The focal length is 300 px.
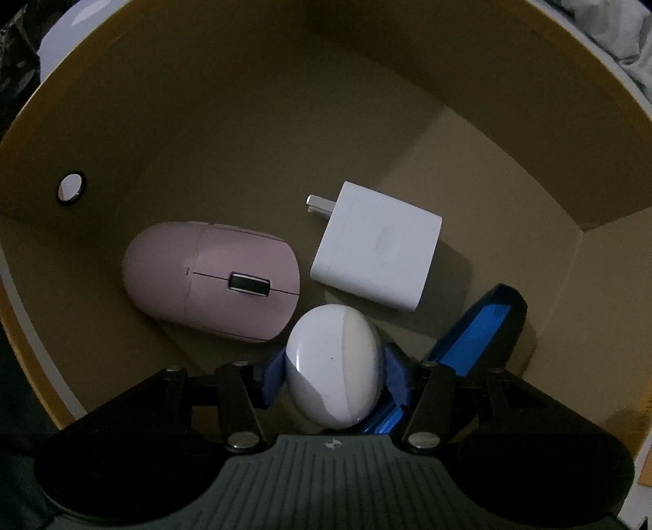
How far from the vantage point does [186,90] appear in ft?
0.480

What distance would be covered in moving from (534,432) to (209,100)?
237 millimetres

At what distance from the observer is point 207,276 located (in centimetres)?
13.2

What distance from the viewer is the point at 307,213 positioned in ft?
0.558

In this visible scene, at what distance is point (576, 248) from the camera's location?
0.180 metres

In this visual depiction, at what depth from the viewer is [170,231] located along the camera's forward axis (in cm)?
13.7

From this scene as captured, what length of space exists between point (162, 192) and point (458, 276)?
192 millimetres

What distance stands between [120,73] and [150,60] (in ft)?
0.063

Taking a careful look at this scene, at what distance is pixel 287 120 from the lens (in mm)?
176

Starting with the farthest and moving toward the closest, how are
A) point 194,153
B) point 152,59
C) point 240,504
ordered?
point 194,153 > point 152,59 > point 240,504

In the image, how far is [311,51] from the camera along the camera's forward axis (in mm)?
183

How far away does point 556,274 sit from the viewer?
17.7 centimetres

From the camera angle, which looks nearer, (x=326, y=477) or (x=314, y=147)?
(x=326, y=477)

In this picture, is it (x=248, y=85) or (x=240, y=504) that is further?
(x=248, y=85)

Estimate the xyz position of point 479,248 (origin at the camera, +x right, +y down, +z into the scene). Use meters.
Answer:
(0.089, -0.020, 0.174)

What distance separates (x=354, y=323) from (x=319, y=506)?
87 mm

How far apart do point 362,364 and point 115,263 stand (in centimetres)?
16.7

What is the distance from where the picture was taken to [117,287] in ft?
0.521

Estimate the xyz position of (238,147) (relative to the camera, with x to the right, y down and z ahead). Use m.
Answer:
(-0.061, -0.083, 0.171)

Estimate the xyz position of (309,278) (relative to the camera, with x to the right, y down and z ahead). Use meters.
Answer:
(-0.014, -0.001, 0.168)

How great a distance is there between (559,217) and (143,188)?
29.7cm

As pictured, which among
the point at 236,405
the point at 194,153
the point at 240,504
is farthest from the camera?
the point at 194,153

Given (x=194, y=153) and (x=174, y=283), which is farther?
(x=194, y=153)
